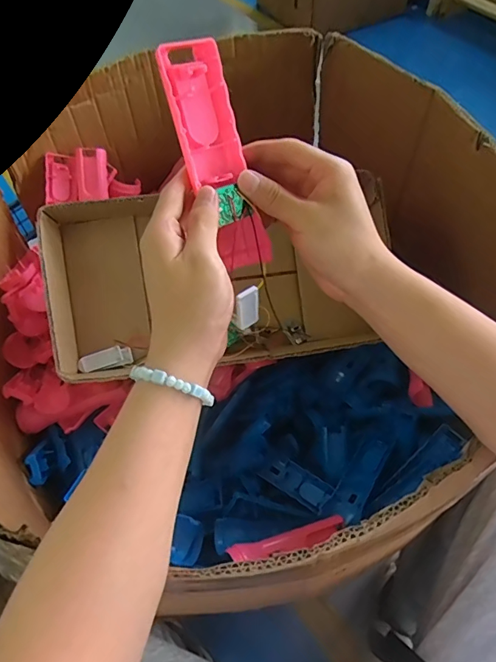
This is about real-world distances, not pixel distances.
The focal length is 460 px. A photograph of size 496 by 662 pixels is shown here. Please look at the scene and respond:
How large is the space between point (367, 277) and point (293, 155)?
0.103 meters

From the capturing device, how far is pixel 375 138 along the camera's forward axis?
0.700 meters

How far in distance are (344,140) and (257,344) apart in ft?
1.289

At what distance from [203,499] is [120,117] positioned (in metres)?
0.565

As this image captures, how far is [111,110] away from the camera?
2.229ft

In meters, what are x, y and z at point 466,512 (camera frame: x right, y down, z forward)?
(0.250, 0.208, 0.526)

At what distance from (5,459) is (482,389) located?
0.519m

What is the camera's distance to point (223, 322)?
0.963 feet

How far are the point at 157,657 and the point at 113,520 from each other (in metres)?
0.296

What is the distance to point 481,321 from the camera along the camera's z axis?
1.023 feet

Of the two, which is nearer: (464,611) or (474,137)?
(464,611)

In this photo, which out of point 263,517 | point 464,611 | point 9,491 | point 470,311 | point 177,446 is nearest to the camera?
point 177,446

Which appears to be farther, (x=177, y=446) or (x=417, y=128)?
(x=417, y=128)

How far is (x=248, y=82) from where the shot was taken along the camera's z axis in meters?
0.731

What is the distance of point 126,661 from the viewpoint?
9.90 inches

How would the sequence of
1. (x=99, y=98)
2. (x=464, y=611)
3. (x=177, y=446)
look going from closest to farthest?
(x=177, y=446) → (x=464, y=611) → (x=99, y=98)

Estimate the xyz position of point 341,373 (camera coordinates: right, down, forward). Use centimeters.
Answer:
(15.1, 6.9, 74.1)

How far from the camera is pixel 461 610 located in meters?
0.442

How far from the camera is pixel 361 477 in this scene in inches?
24.45

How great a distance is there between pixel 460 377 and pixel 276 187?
0.182 metres

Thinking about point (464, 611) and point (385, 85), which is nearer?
point (464, 611)

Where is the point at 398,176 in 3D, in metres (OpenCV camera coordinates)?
(0.228, -0.235, 0.697)

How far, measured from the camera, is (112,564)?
249 millimetres
